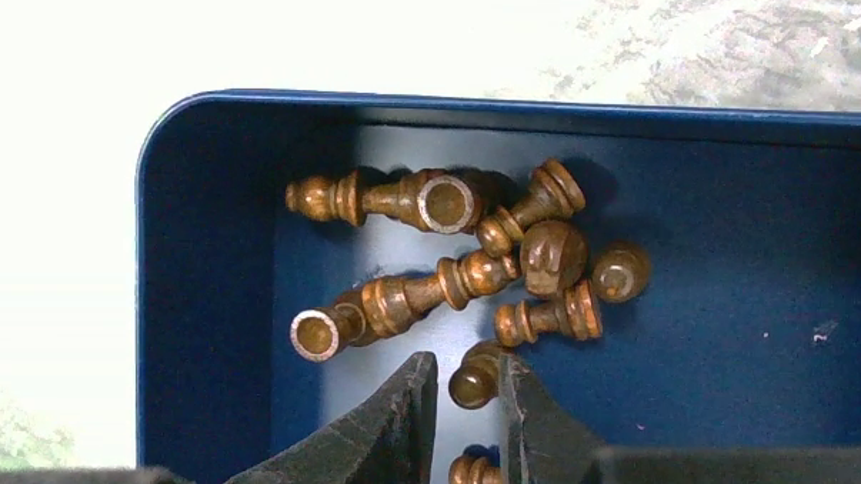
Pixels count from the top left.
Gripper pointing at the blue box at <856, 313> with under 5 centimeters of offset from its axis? No
